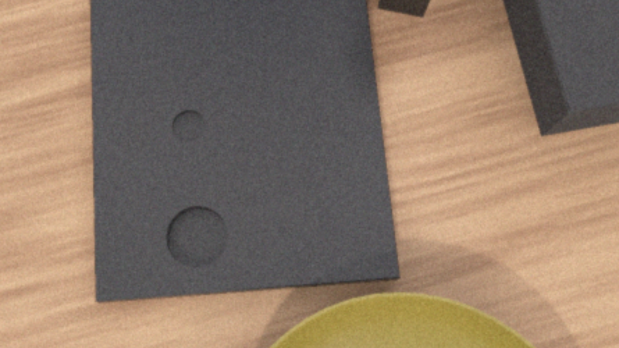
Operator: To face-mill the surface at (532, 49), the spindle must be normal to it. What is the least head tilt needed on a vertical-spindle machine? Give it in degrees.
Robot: 90°.
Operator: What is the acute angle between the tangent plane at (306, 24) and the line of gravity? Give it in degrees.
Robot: 90°.
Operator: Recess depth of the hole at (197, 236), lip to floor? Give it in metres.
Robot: 0.007 m.
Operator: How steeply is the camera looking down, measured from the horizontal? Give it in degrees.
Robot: 77°.
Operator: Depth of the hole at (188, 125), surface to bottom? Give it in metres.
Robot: 0.003 m.
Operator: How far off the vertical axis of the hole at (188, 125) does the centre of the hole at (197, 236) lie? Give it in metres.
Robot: 0.044 m.
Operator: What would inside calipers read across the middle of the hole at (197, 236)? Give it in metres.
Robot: 0.023 m.
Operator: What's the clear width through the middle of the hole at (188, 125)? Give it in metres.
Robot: 0.013 m.
